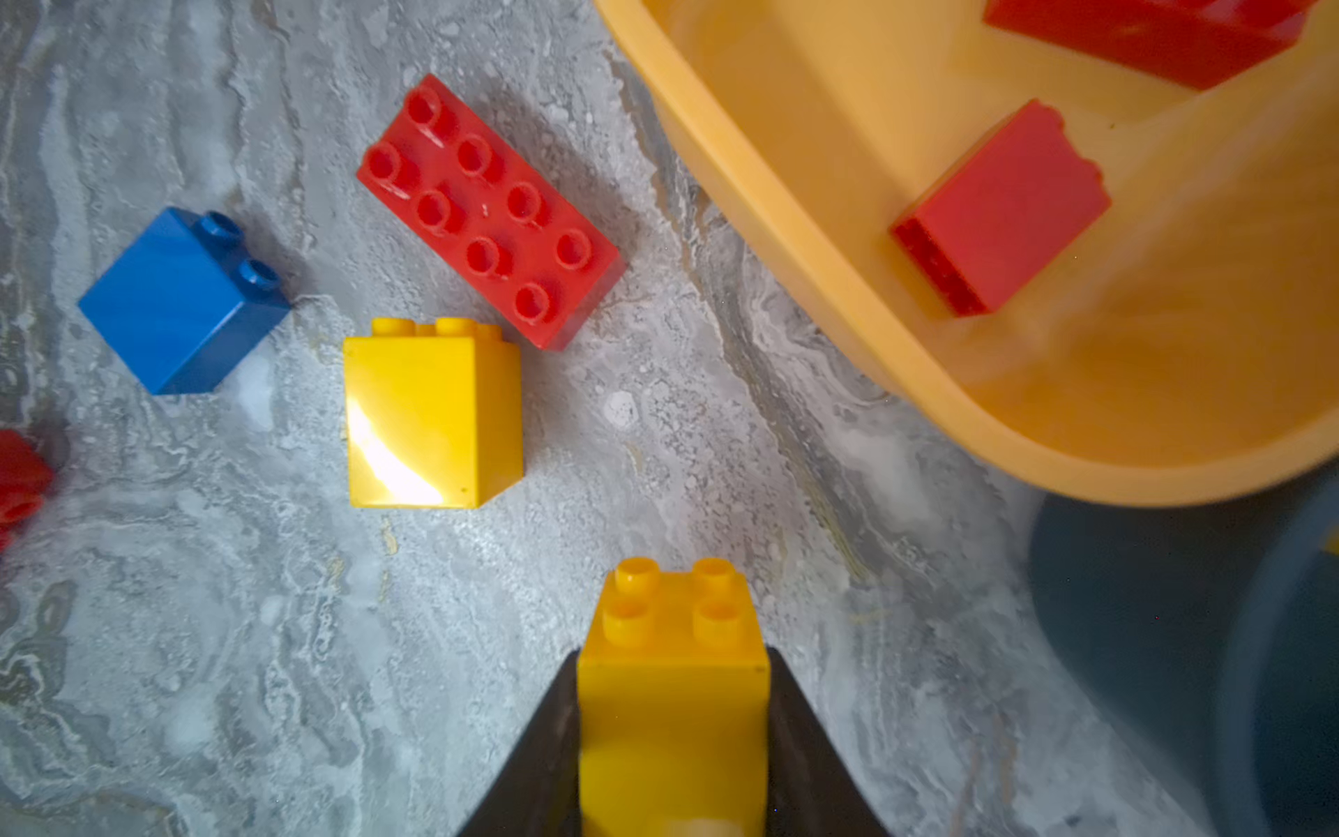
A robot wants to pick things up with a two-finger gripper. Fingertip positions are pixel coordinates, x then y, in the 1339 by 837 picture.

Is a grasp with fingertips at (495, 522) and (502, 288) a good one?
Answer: Yes

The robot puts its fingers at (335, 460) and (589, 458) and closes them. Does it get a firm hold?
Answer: Yes

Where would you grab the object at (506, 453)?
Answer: [[447, 552], [472, 253]]

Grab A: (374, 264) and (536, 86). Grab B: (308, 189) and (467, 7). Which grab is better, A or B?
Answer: A

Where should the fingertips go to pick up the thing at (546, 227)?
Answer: [[414, 280], [552, 123]]

